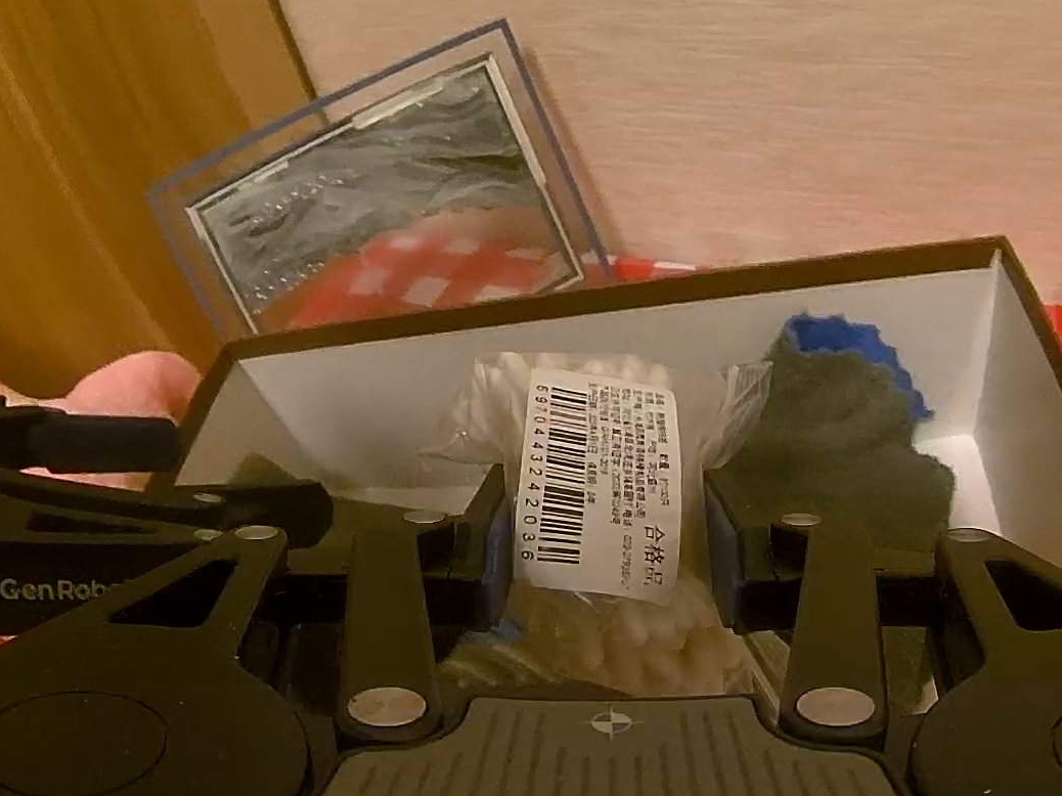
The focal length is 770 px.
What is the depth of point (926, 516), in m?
0.276
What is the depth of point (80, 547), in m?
0.106
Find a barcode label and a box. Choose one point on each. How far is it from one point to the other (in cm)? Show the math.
Barcode label: pixel (598, 497), depth ≈ 12.2 cm
Box: pixel (342, 405), depth ≈ 34.5 cm
Gap in the image plane ≈ 12.5 cm
Depth gap = 34.5 − 12.2 = 22.3 cm
Total distance = √(gap in the image plane² + depth gap²) = √(12.5² + 22.3²) = 25.6 cm
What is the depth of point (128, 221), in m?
0.412
